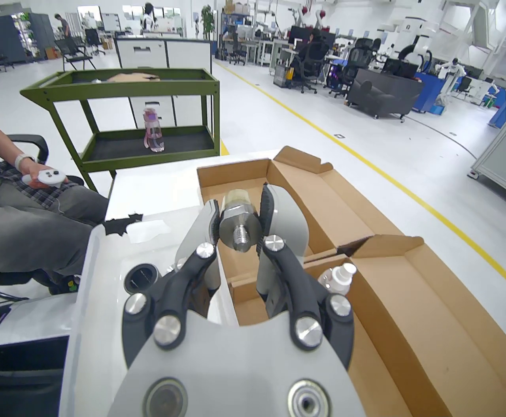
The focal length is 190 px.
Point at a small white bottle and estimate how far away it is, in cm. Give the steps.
Position in the image: (337, 277)
Edge pixels: (324, 271), (351, 282)
Apparent size = √((351 − 324)² + (282 − 271)²) = 29 px
Actual size ≈ 3.8 cm
Depth = focal length × actual size ÷ apparent size = 190 × 3.8 ÷ 29 = 24.9 cm
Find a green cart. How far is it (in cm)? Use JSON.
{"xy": [119, 85], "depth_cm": 69.1}
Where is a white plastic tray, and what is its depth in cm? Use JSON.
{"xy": [84, 275], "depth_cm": 26.1}
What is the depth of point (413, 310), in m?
0.290
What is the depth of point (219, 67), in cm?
513.5
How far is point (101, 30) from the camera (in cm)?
466.0
